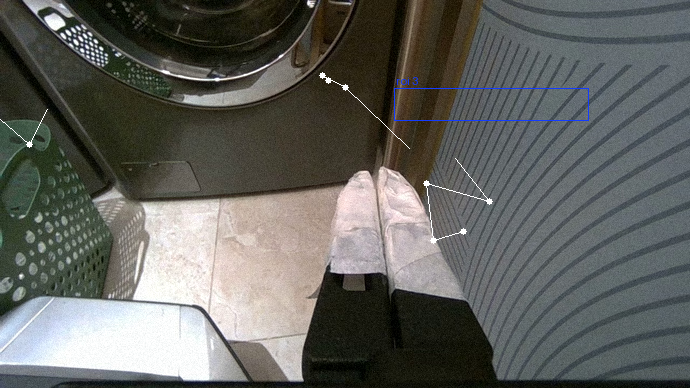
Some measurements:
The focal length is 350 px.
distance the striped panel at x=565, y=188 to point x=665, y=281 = 3 inches
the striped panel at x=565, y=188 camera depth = 8 inches
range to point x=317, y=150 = 33 inches
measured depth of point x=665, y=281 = 6 inches
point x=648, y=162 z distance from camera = 6 inches
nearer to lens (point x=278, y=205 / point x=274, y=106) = Point x=274, y=106
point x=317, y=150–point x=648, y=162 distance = 29 inches
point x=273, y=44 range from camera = 25 inches
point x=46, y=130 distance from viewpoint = 25 inches
